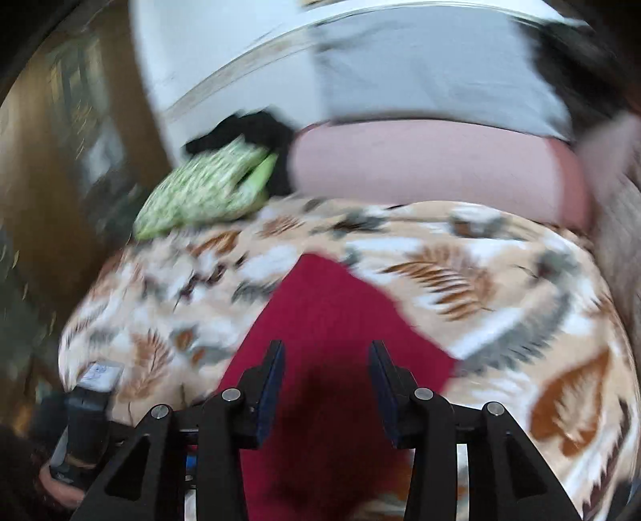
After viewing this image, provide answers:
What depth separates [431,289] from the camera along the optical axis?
31.6cm

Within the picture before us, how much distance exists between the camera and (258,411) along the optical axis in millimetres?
72

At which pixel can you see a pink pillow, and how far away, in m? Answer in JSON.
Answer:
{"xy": [433, 164], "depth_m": 0.423}

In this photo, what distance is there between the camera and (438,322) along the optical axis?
0.27 meters

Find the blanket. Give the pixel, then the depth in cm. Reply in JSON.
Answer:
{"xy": [501, 289], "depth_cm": 26.9}

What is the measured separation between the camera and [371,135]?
488 millimetres

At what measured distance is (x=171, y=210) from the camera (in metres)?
0.61

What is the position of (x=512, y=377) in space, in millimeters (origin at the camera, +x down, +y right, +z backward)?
(100, 202, -193)

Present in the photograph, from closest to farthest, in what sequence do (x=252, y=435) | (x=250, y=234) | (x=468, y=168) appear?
1. (x=252, y=435)
2. (x=468, y=168)
3. (x=250, y=234)

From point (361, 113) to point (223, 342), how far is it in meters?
0.60

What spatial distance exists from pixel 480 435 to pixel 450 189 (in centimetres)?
47.2

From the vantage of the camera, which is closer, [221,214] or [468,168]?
[468,168]

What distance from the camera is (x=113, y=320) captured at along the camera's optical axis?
0.41 m

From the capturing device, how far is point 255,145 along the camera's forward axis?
2.050 ft

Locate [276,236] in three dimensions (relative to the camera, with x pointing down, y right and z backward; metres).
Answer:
(-0.097, -0.094, -0.498)

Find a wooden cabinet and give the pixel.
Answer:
[60,160]

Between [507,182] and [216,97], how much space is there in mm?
1114

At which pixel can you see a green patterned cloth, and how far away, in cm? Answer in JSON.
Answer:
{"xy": [208, 188], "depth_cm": 55.4}

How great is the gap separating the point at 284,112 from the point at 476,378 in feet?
3.04

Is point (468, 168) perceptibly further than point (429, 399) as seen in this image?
Yes

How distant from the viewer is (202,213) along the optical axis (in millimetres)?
589
